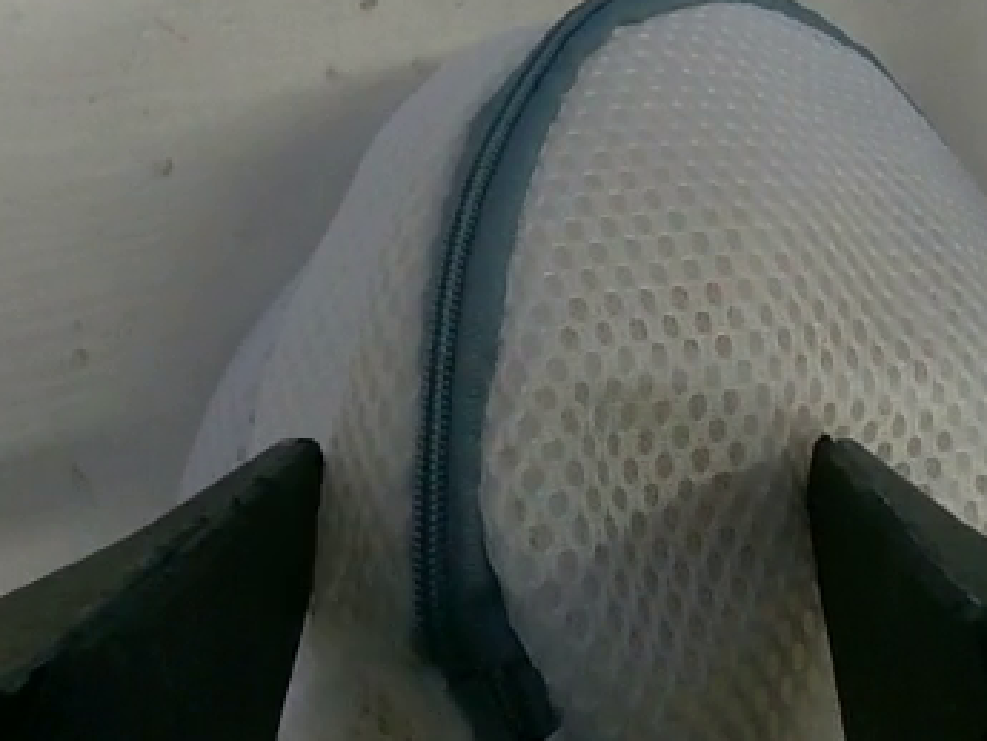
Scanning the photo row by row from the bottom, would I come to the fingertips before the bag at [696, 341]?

yes

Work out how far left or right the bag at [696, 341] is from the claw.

right 1.5 cm

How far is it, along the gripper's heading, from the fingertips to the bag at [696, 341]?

0.6 cm

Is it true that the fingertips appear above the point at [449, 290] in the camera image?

no

